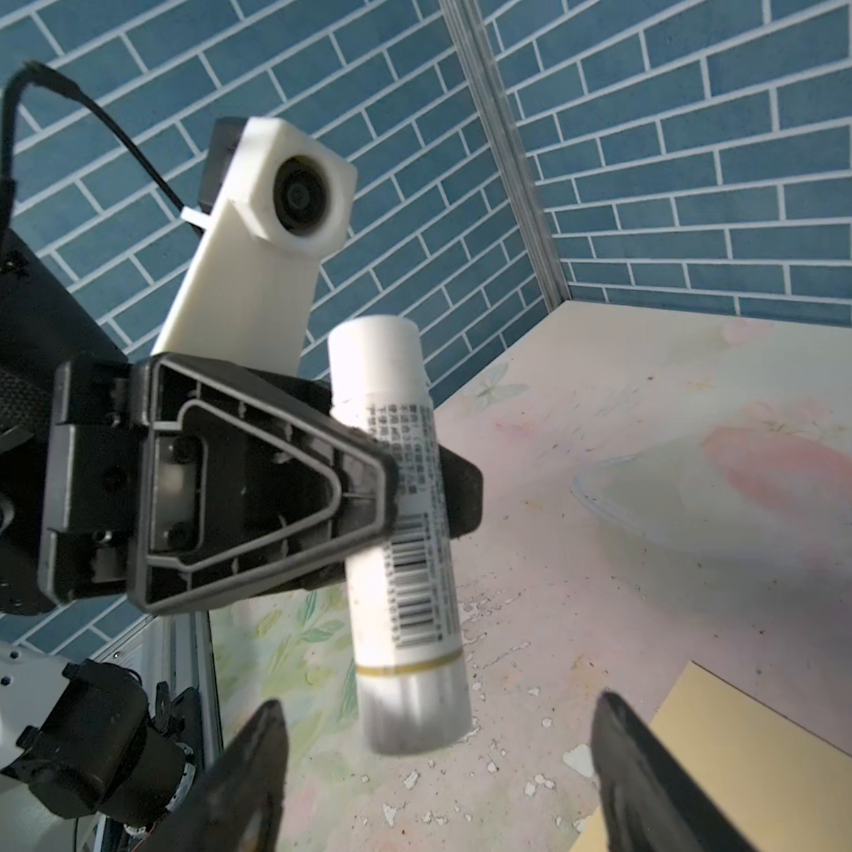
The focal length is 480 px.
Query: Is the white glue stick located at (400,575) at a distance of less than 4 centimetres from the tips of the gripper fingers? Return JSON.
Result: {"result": true}
